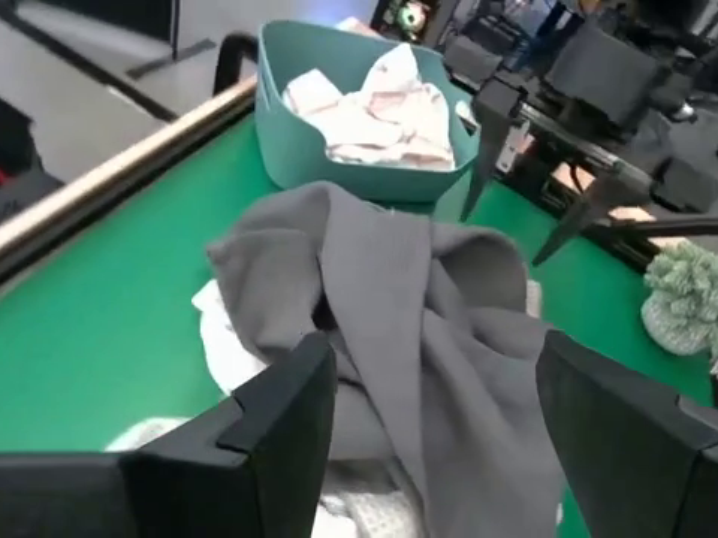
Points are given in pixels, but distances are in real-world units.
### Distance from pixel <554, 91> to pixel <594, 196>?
Roughly 6.9 cm.

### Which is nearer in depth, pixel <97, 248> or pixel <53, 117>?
Pixel <97, 248>.

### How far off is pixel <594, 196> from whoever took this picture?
Roughly 28.9 cm.

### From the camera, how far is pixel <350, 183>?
Roughly 55.0 cm.

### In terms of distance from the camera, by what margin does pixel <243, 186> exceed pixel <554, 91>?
Roughly 25.6 cm.

